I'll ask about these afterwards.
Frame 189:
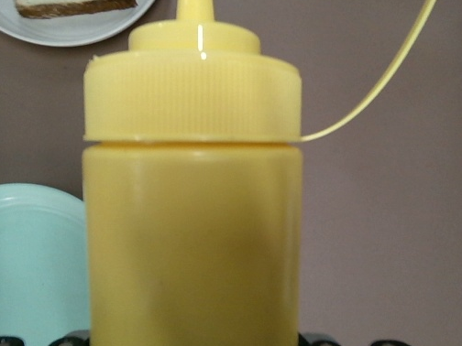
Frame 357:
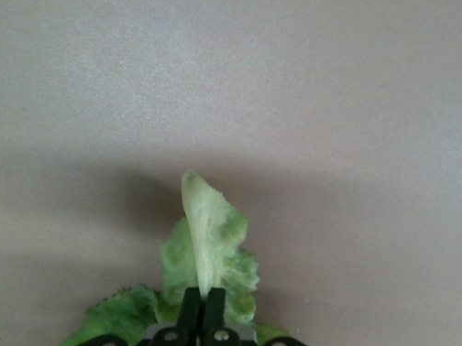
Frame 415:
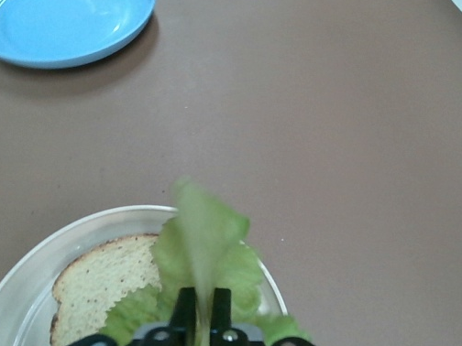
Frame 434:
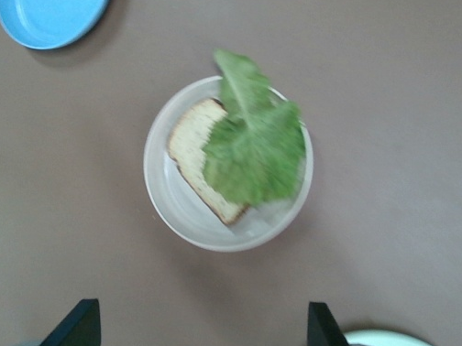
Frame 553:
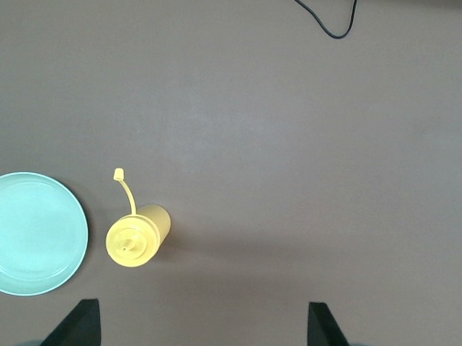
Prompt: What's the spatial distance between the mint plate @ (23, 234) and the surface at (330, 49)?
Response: ~0.597 m.

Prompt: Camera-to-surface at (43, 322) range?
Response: ~0.584 m.

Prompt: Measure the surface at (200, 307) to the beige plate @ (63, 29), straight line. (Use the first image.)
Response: ~0.340 m.

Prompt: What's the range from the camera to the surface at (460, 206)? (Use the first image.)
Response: ~0.354 m.

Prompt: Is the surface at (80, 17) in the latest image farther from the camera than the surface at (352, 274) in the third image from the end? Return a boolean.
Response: True

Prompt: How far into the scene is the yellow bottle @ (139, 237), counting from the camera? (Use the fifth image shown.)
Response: ~0.422 m.

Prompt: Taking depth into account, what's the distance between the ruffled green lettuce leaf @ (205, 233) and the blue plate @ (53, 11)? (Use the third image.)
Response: ~0.365 m.

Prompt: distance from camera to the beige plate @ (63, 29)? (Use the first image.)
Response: ~0.336 m.

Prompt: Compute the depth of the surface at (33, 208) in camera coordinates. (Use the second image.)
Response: ~0.160 m.

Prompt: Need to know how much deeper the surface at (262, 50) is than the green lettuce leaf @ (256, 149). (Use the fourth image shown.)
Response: ~0.074 m.

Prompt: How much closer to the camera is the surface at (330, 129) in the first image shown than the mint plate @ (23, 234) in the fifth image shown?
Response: 0.227 m.

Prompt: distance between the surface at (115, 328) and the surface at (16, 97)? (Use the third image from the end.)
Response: ~0.270 m.

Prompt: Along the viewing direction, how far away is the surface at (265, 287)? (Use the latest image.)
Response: ~0.601 m.

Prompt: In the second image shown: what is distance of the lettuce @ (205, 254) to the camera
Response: ~0.149 m.

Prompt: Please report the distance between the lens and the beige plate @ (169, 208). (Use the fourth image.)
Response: ~0.425 m.

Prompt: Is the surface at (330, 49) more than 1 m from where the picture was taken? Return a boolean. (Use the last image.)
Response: False

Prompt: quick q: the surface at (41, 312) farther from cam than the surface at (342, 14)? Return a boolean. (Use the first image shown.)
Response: False

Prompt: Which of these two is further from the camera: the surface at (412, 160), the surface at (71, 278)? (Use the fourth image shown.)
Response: The surface at (71, 278).

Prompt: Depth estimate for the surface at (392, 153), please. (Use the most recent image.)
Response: ~0.612 m.

